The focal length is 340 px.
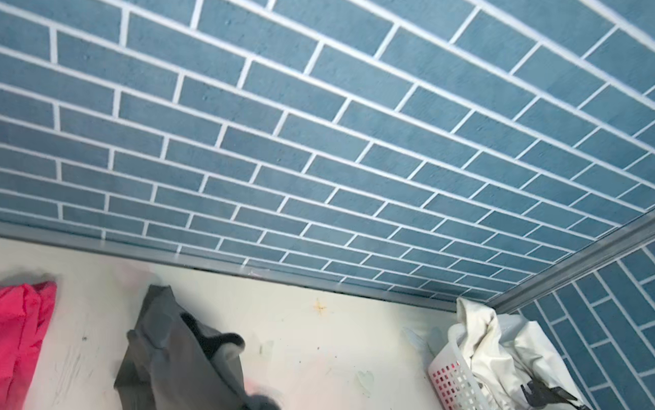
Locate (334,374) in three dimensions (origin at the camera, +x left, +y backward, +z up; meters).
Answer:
(-0.006, -0.573, -0.266)

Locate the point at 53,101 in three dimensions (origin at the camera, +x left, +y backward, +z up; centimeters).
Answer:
(30.1, -32.5, 10.7)

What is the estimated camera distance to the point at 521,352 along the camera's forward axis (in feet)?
2.42

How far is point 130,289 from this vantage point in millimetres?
460

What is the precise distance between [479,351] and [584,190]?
301mm

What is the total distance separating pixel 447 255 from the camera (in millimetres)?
736

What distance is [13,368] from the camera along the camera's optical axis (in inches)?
12.32

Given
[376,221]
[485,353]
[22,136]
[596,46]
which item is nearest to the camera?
[22,136]

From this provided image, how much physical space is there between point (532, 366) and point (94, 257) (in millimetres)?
795

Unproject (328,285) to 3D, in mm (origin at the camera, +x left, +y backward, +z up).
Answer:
(6, -700, -155)

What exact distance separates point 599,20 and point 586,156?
224 millimetres

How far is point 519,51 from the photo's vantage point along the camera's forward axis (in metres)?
0.42

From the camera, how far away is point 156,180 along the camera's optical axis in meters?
0.44

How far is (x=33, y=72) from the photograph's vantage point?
0.30 m

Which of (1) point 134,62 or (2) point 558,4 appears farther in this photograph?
(2) point 558,4

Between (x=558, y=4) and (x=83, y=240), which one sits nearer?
(x=558, y=4)

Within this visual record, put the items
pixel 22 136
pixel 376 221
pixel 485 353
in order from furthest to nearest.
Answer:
pixel 485 353
pixel 376 221
pixel 22 136

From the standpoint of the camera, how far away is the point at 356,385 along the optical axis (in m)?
0.59

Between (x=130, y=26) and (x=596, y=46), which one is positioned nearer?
(x=130, y=26)

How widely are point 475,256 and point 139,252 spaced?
64.8 cm

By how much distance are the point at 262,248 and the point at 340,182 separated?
18.9cm

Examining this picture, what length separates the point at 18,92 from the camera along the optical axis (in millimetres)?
309

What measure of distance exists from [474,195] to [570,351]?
44.6 cm
